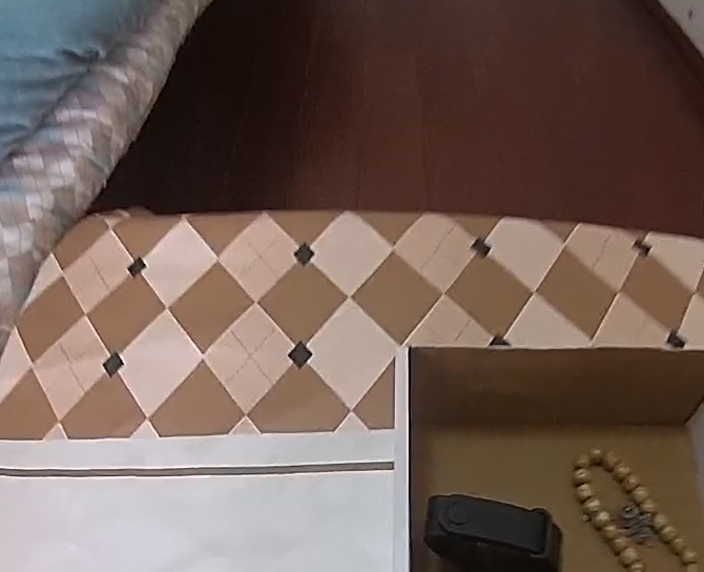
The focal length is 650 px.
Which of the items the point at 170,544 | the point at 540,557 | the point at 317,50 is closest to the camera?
the point at 540,557

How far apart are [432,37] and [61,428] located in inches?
59.23

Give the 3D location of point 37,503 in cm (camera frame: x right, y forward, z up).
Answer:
(-18.5, 32.8, -12.0)

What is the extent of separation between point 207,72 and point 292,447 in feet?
4.54

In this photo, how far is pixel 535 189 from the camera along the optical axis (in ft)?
3.90

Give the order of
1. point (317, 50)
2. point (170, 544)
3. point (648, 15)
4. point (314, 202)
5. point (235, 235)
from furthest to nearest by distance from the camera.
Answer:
point (648, 15), point (317, 50), point (314, 202), point (235, 235), point (170, 544)

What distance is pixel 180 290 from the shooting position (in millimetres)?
431

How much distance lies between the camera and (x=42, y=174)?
538mm

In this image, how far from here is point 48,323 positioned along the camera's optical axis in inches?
16.46

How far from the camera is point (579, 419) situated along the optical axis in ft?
1.12

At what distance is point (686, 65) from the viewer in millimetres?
1514

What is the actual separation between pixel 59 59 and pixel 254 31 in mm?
1252

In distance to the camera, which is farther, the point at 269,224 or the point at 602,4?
the point at 602,4

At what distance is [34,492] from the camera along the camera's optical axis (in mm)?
333

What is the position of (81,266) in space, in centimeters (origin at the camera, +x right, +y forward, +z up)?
(-20.1, 45.4, 2.0)

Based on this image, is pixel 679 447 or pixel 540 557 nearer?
pixel 540 557

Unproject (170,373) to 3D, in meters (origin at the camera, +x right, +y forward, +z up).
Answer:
(-0.112, 0.385, -0.052)

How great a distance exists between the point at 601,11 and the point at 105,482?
1955 millimetres

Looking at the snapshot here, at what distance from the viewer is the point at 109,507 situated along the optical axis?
12.84 inches

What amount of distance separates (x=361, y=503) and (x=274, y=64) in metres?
1.40

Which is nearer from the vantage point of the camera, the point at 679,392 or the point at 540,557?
the point at 540,557

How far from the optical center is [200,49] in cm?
162.8

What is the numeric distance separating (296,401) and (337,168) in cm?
91.9
